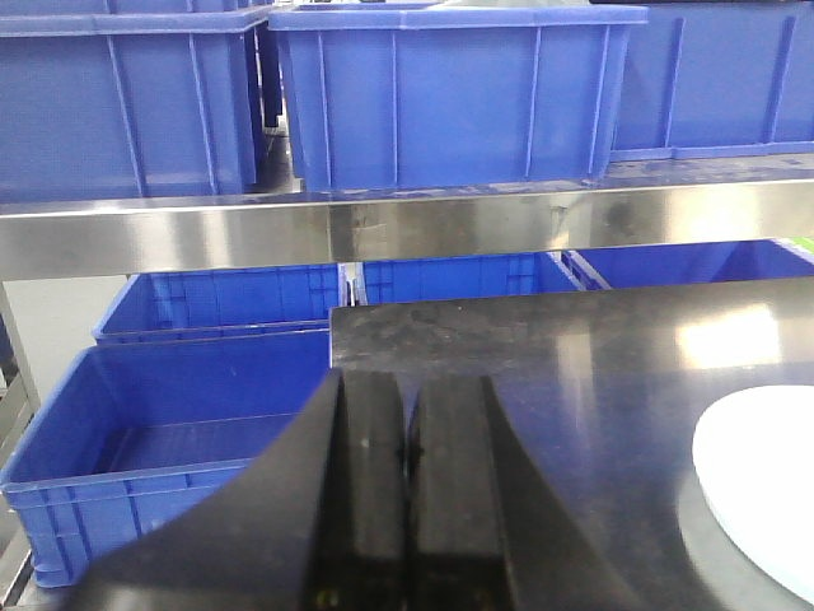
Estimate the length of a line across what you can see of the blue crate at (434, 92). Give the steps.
Actual span ≈ 32.9 cm
Edges: (286, 98), (619, 86)
Span in pixels = √((619 - 286)² + (98 - 86)²) = 333 px
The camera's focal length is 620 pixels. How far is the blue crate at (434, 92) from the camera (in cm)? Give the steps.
Distance from the camera = focal length × actual span / span in pixels = 620 × 32.9 / 333 = 61.3 cm
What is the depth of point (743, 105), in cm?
74.2
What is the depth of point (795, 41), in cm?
71.6
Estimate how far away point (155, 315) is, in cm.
136.3
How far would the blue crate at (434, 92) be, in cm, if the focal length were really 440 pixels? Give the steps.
Distance from the camera = focal length × actual span / span in pixels = 440 × 32.9 / 333 = 43.5 cm
